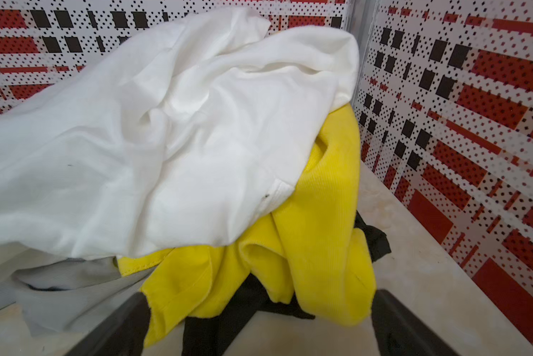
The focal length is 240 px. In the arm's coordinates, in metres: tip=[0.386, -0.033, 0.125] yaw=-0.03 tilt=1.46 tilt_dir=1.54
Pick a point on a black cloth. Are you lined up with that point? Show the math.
Black cloth: pixel (210, 335)
Going straight down, the gripper lands: below the image
Offset right in the image ≈ -0.034 m
Offset up in the image ≈ 0.036 m
Image right, in the arm's axes = (cos(yaw), sin(yaw)) = (cos(-0.03), sin(-0.03)) = (1.000, -0.030)
Image up, in the arm's axes = (-sin(yaw), cos(yaw)) = (0.030, 1.000)
Move = offset right × image right + offset up × image up = -0.034 × (1.000, -0.030) + 0.036 × (0.030, 1.000) = (-0.033, 0.037) m
New position = tip + move = (0.386, -0.033) + (-0.033, 0.037) = (0.353, 0.004) m
Length of the move = √((-0.033)² + 0.037²) = 0.050 m
Lined up (within 0.02 m)? 0.050 ≥ 0.02, so no
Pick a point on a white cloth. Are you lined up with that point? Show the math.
White cloth: pixel (148, 156)
Going straight down, the gripper lands: below the image
Offset right in the image ≈ -0.065 m
Offset up in the image ≈ 0.070 m
Image right, in the arm's axes = (cos(yaw), sin(yaw)) = (cos(-0.03), sin(-0.03)) = (1.000, -0.030)
Image up, in the arm's axes = (-sin(yaw), cos(yaw)) = (0.030, 1.000)
Move = offset right × image right + offset up × image up = -0.065 × (1.000, -0.030) + 0.070 × (0.030, 1.000) = (-0.063, 0.072) m
New position = tip + move = (0.386, -0.033) + (-0.063, 0.072) = (0.323, 0.039) m
Length of the move = √((-0.063)² + 0.072²) = 0.096 m
Lined up (within 0.02 m)? 0.096 ≥ 0.02, so no
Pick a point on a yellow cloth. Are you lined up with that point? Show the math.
Yellow cloth: pixel (302, 250)
Going straight down, the gripper lands: below the image
Offset right in the image ≈ 0.029 m
Offset up in the image ≈ 0.050 m
Image right, in the arm's axes = (cos(yaw), sin(yaw)) = (cos(-0.03), sin(-0.03)) = (1.000, -0.030)
Image up, in the arm's axes = (-sin(yaw), cos(yaw)) = (0.030, 1.000)
Move = offset right × image right + offset up × image up = 0.029 × (1.000, -0.030) + 0.050 × (0.030, 1.000) = (0.031, 0.049) m
New position = tip + move = (0.386, -0.033) + (0.031, 0.049) = (0.417, 0.016) m
Length of the move = √(0.031² + 0.049²) = 0.058 m
Lined up (within 0.02 m)? 0.058 ≥ 0.02, so no
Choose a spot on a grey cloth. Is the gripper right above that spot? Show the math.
Grey cloth: pixel (67, 293)
Going straight down, the gripper lands: below the image
Offset right in the image ≈ -0.146 m
Offset up in the image ≈ 0.056 m
Image right, in the arm's axes = (cos(yaw), sin(yaw)) = (cos(-0.03), sin(-0.03)) = (1.000, -0.030)
Image up, in the arm's axes = (-sin(yaw), cos(yaw)) = (0.030, 1.000)
Move = offset right × image right + offset up × image up = -0.146 × (1.000, -0.030) + 0.056 × (0.030, 1.000) = (-0.144, 0.060) m
New position = tip + move = (0.386, -0.033) + (-0.144, 0.060) = (0.242, 0.027) m
Length of the move = √((-0.144)² + 0.060²) = 0.156 m
Lined up (within 0.02 m)? 0.156 ≥ 0.02, so no
